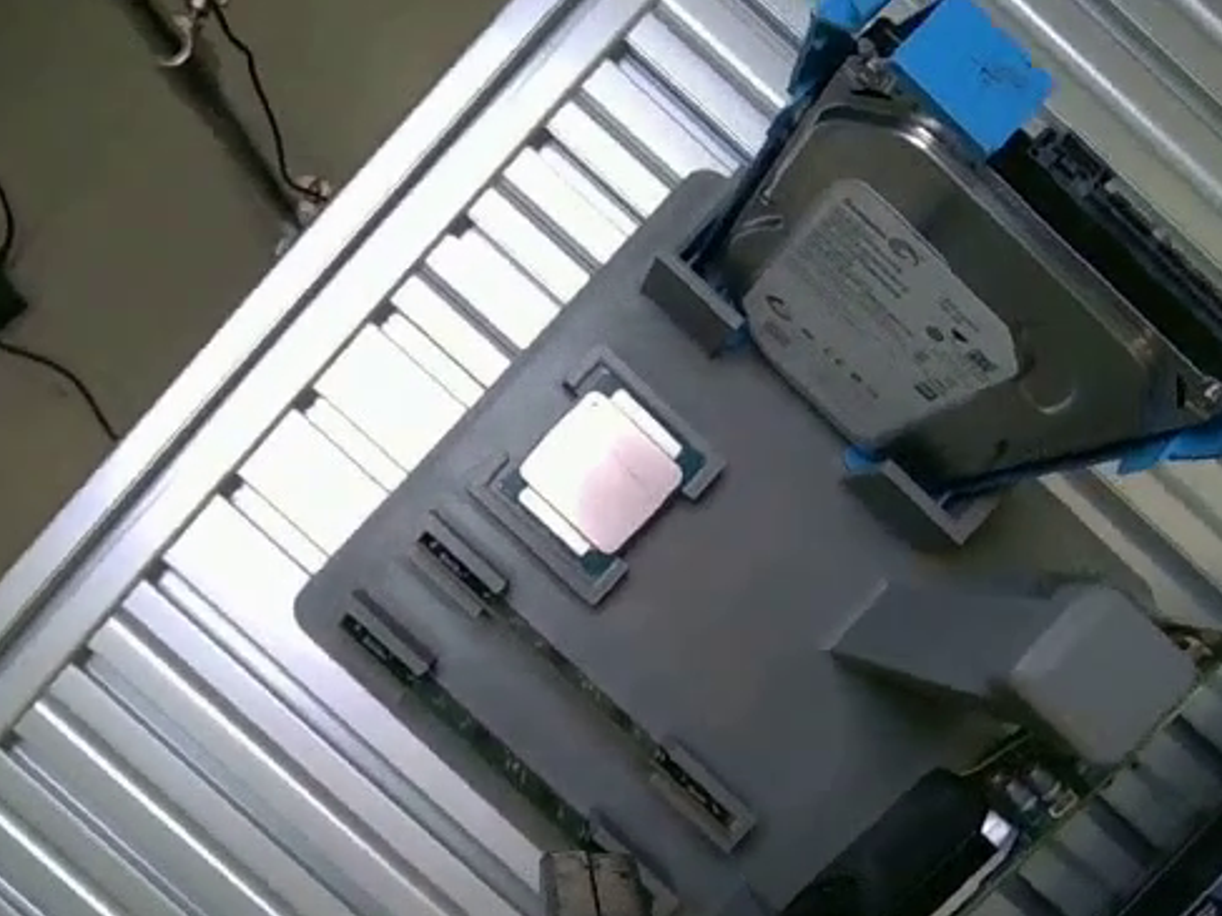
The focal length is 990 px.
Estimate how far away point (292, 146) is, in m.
1.147
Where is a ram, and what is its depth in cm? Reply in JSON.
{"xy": [515, 761], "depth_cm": 33.7}
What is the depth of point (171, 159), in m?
1.152
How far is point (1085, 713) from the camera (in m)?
0.198
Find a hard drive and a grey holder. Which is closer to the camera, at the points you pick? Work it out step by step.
Hard drive: at (909, 299), depth ≈ 23.2 cm
Grey holder: at (789, 616), depth ≈ 33.5 cm
Comparison: 23.2 < 33.5
Closer: hard drive
